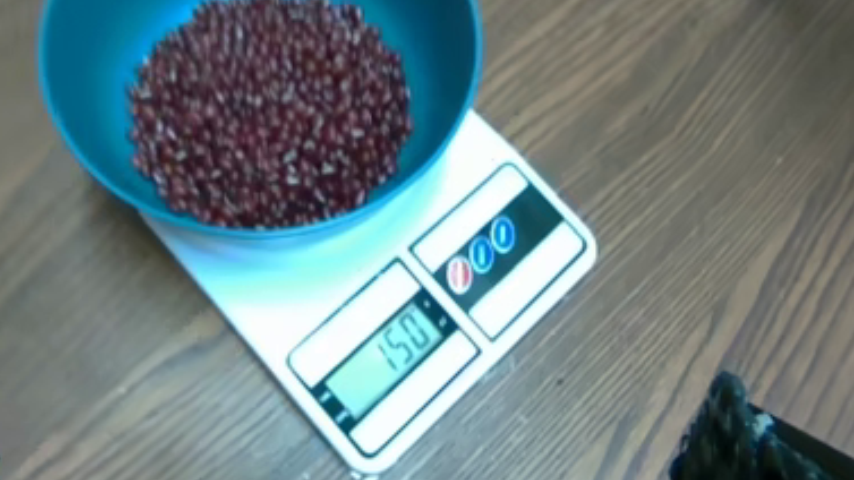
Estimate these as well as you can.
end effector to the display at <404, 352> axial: 18 centimetres.
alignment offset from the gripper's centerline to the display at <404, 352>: 2 centimetres right; 14 centimetres down.
